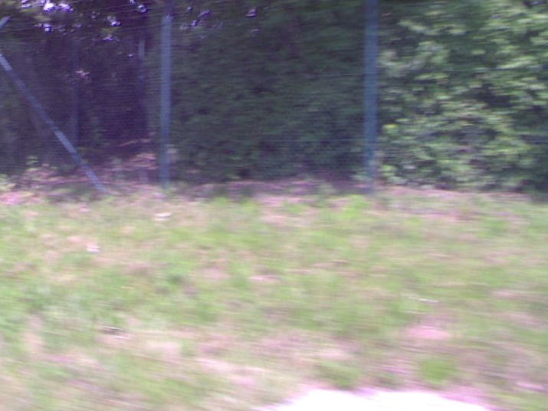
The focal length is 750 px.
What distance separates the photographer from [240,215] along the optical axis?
28.5 feet

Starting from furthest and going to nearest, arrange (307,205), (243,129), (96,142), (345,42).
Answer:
(96,142)
(243,129)
(345,42)
(307,205)

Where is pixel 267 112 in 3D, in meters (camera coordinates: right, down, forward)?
(-0.11, -1.27, 10.74)

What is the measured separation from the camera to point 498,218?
8.26 metres

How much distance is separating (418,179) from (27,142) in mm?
6783

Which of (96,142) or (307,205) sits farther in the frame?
(96,142)

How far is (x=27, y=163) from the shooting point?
12.8 metres

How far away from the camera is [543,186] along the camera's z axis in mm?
9991

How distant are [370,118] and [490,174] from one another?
1599 mm

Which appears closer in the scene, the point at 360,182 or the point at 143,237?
the point at 143,237

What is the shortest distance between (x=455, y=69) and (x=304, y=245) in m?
3.61

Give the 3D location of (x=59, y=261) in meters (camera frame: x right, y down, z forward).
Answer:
(-1.93, 0.50, 6.65)

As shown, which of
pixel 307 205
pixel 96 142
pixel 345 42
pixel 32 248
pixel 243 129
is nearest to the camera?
pixel 32 248

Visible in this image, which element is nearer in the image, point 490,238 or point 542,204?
point 490,238

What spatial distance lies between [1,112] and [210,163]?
3800 millimetres

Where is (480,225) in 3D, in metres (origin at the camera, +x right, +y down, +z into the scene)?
(1.98, 0.16, 8.02)

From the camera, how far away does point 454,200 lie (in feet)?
30.7

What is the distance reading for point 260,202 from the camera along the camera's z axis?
9086 millimetres

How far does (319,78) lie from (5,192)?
4.66 m

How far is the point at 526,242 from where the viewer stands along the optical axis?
7.45 meters

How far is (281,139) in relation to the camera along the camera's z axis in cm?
1111

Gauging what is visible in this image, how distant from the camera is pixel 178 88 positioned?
435 inches

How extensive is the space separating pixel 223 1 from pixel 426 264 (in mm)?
5210
